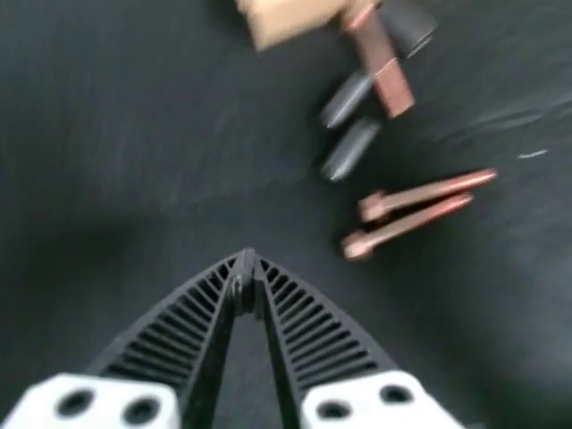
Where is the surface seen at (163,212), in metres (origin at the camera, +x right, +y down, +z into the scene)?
(-0.069, 0.002, 0.244)

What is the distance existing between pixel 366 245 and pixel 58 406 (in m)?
0.17

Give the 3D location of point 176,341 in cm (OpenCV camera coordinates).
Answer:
(-2.3, 3.0, 9.2)

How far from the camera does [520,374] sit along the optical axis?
0.21 meters

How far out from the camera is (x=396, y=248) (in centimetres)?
22.8

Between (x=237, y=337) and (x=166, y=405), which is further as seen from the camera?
(x=237, y=337)

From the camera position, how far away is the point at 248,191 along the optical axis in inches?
9.49

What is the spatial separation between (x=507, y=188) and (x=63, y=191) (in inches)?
10.24

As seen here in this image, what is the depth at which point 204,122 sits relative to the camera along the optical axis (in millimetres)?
250

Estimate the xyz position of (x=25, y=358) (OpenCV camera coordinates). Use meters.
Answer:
(-0.149, 0.088, 0.240)

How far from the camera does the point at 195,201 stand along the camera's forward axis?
243 mm

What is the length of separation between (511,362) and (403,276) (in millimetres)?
70

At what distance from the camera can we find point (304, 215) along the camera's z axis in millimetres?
235

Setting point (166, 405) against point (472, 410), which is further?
point (472, 410)

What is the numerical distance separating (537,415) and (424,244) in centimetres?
10.4

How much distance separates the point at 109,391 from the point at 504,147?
0.23 meters

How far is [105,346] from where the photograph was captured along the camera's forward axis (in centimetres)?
23.6

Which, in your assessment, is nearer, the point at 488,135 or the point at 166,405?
the point at 166,405

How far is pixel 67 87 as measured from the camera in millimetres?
261

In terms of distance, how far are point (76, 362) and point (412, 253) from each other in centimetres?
20.2

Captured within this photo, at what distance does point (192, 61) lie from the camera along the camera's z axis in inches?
10.09
